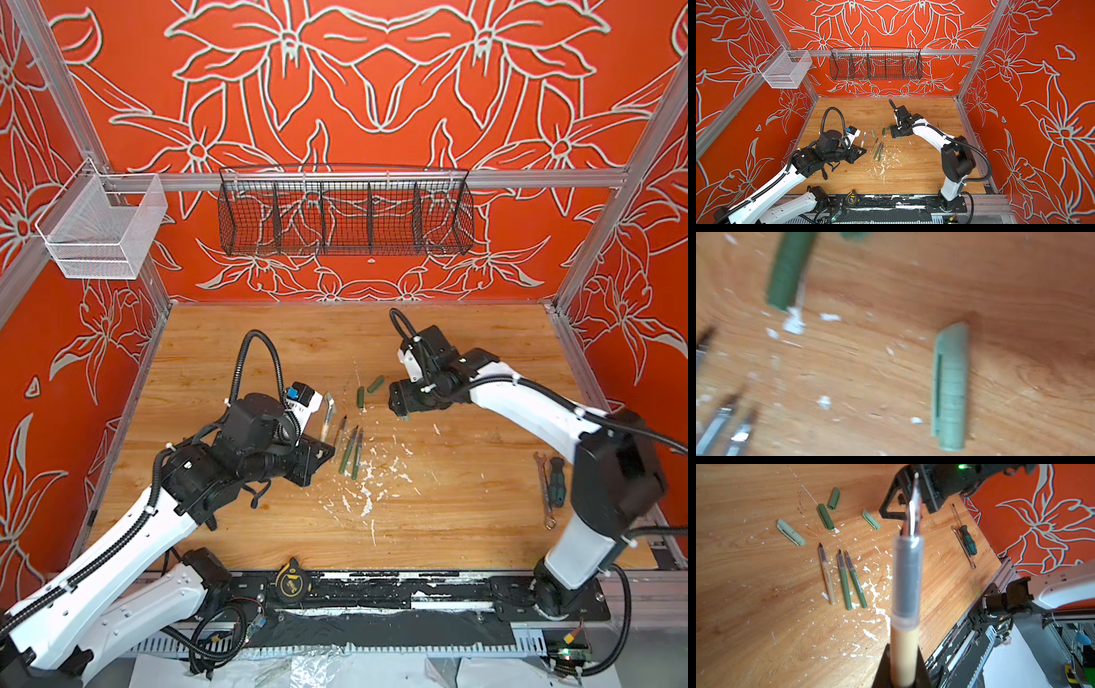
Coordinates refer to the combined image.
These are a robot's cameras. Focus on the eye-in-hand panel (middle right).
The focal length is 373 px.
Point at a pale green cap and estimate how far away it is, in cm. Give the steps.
Pixel: (952, 387)
Endpoints: (947, 450), (952, 324)
Size in pixels = sqrt((952 - 947)^2 + (450 - 324)^2) = 126 px
Real size: about 5.7 cm
Distance = focal length * real size / size in pixels = 373 * 5.7 / 126 = 16.9 cm
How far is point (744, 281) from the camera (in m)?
0.210
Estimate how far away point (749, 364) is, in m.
0.211
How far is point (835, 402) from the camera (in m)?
0.202
